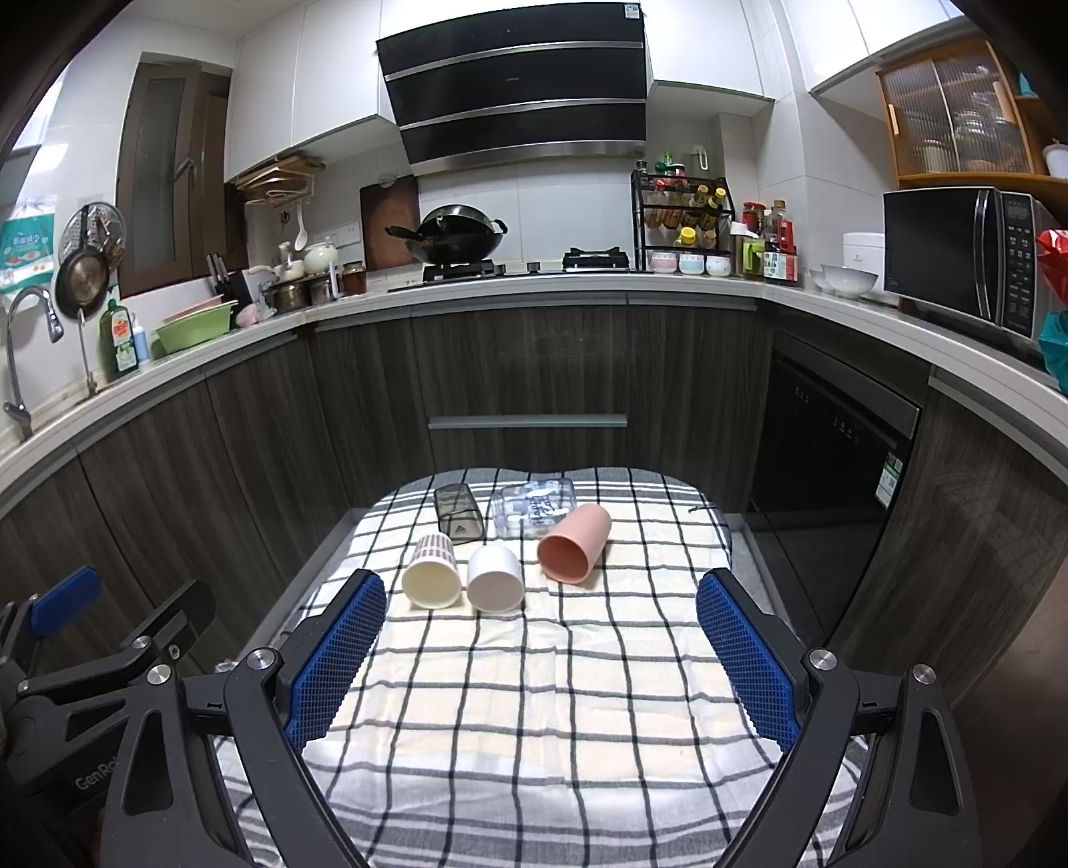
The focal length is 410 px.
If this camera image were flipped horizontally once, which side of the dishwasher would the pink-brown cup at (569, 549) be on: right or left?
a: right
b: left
a
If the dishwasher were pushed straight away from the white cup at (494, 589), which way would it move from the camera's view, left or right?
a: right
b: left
a
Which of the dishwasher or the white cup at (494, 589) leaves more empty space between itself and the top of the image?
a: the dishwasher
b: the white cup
b
